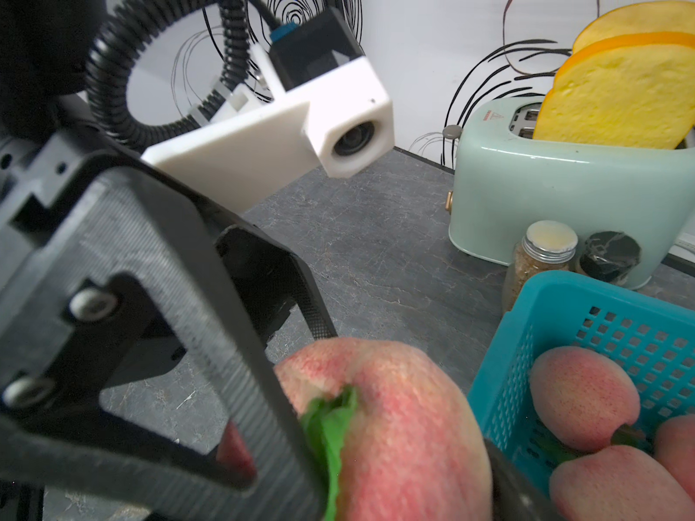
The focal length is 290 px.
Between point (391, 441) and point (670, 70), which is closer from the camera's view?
point (391, 441)

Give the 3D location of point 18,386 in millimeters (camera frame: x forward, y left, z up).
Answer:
(60, 66, -24)

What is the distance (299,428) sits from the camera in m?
0.066

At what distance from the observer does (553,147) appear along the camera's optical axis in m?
0.271

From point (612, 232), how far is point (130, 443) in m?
0.362

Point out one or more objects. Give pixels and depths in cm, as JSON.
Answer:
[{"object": "mint toaster", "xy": [577, 189], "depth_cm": 27.3}, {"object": "dark round lid", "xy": [608, 257], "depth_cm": 25.0}, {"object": "spice jar", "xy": [542, 257], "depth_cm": 26.4}]

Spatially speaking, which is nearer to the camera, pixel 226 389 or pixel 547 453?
pixel 226 389

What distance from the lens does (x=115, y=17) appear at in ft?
0.281

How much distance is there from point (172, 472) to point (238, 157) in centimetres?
8.9

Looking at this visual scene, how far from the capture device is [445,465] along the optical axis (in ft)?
0.211

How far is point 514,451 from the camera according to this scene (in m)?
0.259

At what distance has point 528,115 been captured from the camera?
328 mm

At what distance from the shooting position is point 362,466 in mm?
62

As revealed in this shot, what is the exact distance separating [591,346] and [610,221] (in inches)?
4.51

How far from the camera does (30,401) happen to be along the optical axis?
0.204 ft

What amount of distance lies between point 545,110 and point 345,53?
0.256 metres

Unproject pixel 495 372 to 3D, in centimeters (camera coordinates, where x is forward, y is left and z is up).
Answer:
(21.1, -10.9, -7.6)

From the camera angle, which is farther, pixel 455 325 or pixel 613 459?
pixel 455 325
